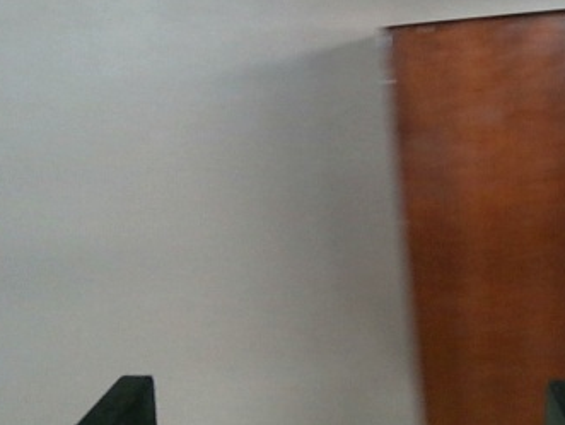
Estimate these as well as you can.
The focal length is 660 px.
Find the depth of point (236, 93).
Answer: 599 mm
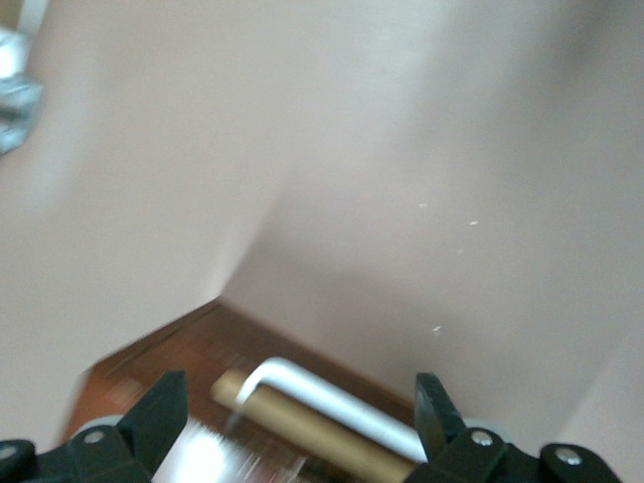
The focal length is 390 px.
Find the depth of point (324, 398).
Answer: 283 mm
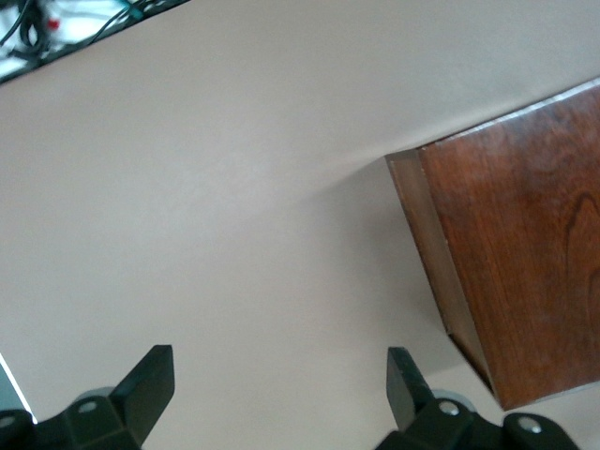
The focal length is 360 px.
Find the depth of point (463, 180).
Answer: 407 mm
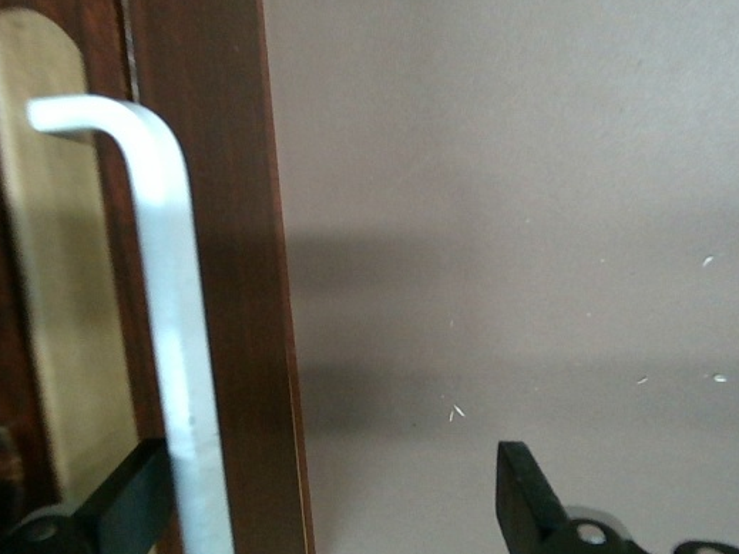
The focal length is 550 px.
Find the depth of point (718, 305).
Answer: 245 mm
